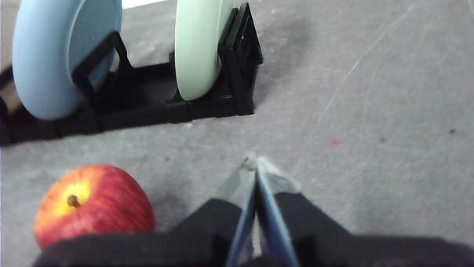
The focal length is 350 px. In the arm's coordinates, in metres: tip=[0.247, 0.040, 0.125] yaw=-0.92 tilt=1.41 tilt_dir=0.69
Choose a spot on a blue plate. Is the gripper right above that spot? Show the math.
Blue plate: pixel (71, 8)
Spot straight below the gripper: below the picture
Gap right in the picture ≈ -0.177 m
Gap up in the picture ≈ 0.233 m
Picture right, in the arm's axes = (cos(yaw), sin(yaw)) = (cos(-0.92), sin(-0.92)) = (0.606, -0.796)
Picture up, in the arm's axes = (-sin(yaw), cos(yaw)) = (0.796, 0.606)
Move = gap right · picture right + gap up · picture up = -0.177 · (0.606, -0.796) + 0.233 · (0.796, 0.606) = (0.078, 0.282) m
New position = tip + move = (0.247, 0.040) + (0.078, 0.282) = (0.325, 0.322) m
Distance to move = √(0.078² + 0.282²) = 0.293 m
Lined up (within 0.02 m)? 0.293 ≥ 0.02, so no
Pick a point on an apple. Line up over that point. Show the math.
Apple: pixel (96, 199)
Spot straight below the gripper: below the picture
Gap right in the picture ≈ -0.117 m
Gap up in the picture ≈ 0.058 m
Picture right, in the arm's axes = (cos(yaw), sin(yaw)) = (cos(-0.92), sin(-0.92)) = (0.606, -0.796)
Picture up, in the arm's axes = (-sin(yaw), cos(yaw)) = (0.796, 0.606)
Move = gap right · picture right + gap up · picture up = -0.117 · (0.606, -0.796) + 0.058 · (0.796, 0.606) = (-0.025, 0.128) m
New position = tip + move = (0.247, 0.040) + (-0.025, 0.128) = (0.222, 0.168) m
Distance to move = √((-0.025)² + 0.128²) = 0.130 m
Lined up before moving (within 0.02 m)? 0.130 ≥ 0.02, so no
